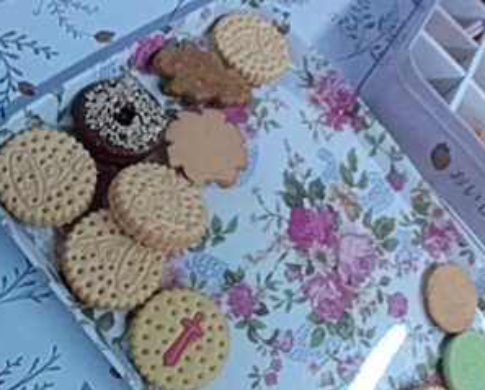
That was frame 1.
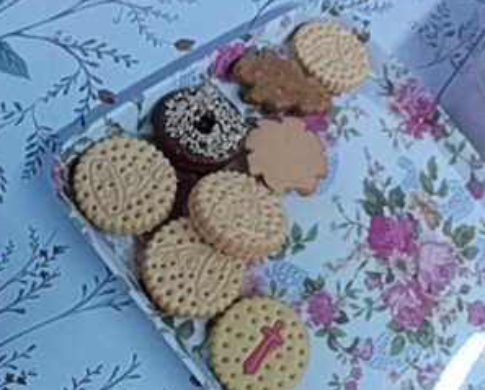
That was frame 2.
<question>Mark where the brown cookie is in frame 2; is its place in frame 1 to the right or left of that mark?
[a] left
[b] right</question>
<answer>a</answer>
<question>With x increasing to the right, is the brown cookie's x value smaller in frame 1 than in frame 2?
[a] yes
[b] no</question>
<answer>a</answer>
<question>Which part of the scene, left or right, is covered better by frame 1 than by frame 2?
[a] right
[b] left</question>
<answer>a</answer>
